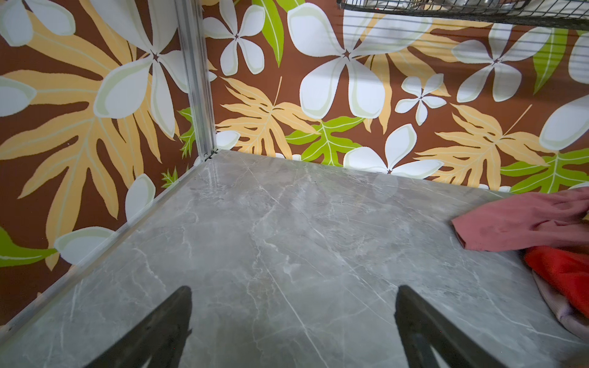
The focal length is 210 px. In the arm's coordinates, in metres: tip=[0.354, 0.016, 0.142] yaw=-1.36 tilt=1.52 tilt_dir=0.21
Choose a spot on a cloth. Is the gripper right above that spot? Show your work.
Cloth: pixel (526, 220)
Going straight down, the gripper lands: below the image
Gap right in the image ≈ 0.386 m
Gap up in the image ≈ 0.199 m
Image right, in the arm's axes = (cos(yaw), sin(yaw)) = (cos(-1.36), sin(-1.36)) = (0.209, -0.978)
Image up, in the arm's axes = (-sin(yaw), cos(yaw)) = (0.978, 0.209)
Move = gap right × image right + gap up × image up = 0.386 × (0.209, -0.978) + 0.199 × (0.978, 0.209) = (0.275, -0.336) m
Target = tip + move = (0.354, 0.016) + (0.275, -0.336) = (0.629, -0.320) m
Length of the move = √(0.275² + (-0.336)²) = 0.434 m
Lined up (within 0.02 m)? 0.434 ≥ 0.02, so no
